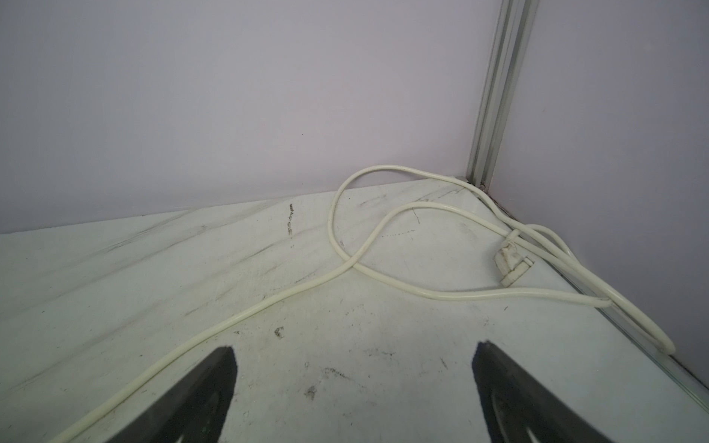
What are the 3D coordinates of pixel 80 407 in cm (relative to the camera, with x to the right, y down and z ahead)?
(-19.7, 12.5, 18.3)

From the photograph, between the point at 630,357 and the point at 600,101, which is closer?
the point at 630,357

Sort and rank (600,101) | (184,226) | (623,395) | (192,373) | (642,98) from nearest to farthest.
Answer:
(192,373), (623,395), (642,98), (600,101), (184,226)

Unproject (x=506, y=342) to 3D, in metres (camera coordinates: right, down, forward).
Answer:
(0.125, 0.093, 0.213)

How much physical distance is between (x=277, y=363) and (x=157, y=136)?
1.112ft

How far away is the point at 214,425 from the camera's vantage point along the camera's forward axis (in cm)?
8.6

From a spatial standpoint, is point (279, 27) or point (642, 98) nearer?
point (642, 98)

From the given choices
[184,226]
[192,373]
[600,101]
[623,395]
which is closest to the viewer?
[192,373]

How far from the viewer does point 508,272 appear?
23.7 cm

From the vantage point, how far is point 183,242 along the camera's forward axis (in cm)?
32.2

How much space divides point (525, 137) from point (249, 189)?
429 millimetres

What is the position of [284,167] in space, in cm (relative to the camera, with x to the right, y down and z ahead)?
(-11.4, -8.2, 40.8)

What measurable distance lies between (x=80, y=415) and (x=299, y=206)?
0.272 m

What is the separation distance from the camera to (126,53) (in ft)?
0.964

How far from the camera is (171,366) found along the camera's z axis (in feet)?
0.670

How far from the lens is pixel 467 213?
339 mm

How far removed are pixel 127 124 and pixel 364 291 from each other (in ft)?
1.235

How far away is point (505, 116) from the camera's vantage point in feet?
1.289

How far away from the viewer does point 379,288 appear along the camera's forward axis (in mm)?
259

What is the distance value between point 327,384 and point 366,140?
325mm

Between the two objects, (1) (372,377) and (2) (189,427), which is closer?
(2) (189,427)

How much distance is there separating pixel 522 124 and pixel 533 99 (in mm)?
34

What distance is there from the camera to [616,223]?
268 millimetres
